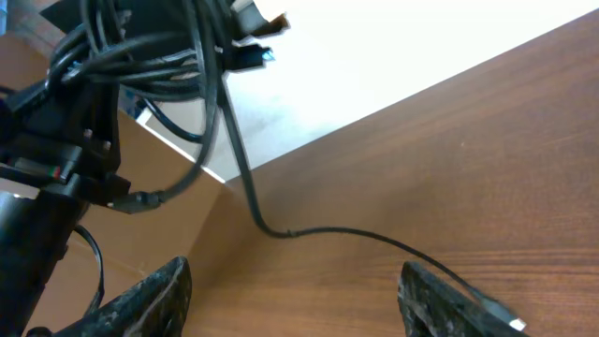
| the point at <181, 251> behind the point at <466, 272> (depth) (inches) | 25.6 |
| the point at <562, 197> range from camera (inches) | 13.8 |
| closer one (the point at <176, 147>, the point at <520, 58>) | point at <520, 58> |
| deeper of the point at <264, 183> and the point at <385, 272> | point at <264, 183> |
